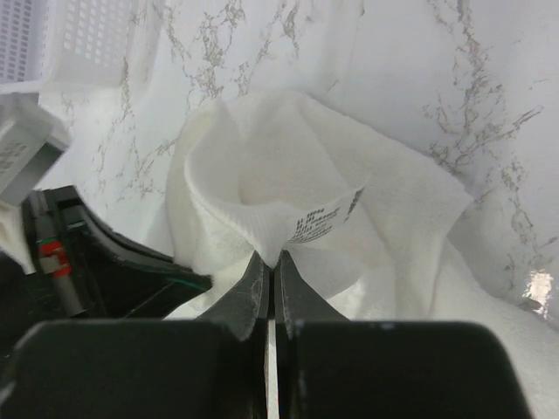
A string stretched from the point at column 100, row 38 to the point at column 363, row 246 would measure 16in.
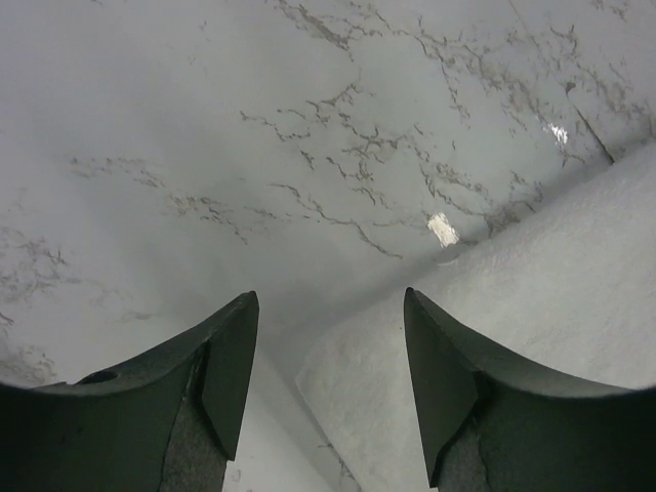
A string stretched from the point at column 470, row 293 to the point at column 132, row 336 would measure 6in.
